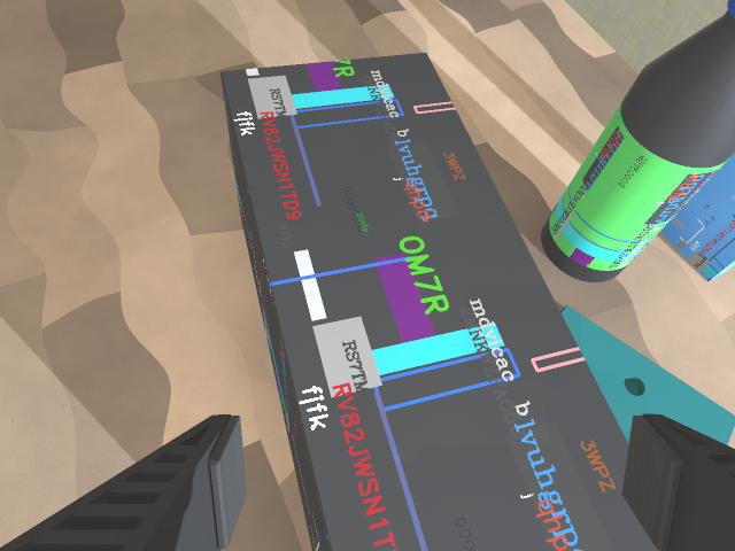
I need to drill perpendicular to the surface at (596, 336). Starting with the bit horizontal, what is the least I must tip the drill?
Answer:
90°
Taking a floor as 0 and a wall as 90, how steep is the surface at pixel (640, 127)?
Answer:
90°
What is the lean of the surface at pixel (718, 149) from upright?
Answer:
0°
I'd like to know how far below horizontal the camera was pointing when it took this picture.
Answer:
58°
